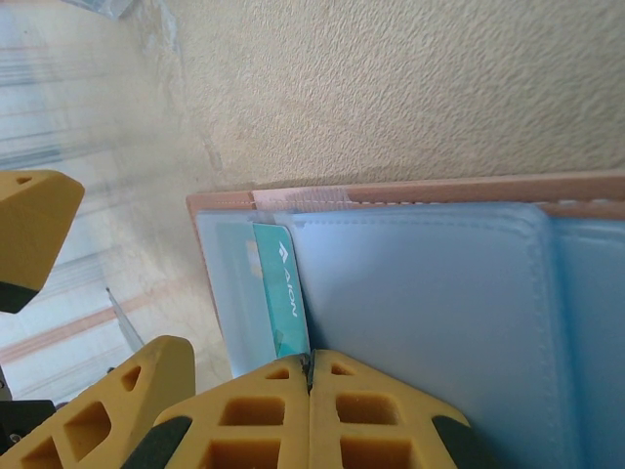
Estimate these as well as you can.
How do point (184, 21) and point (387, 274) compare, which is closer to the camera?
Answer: point (387, 274)
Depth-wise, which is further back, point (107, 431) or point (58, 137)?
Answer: Point (58, 137), by depth.
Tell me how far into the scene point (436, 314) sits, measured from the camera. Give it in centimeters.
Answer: Maybe 6.5 centimetres.
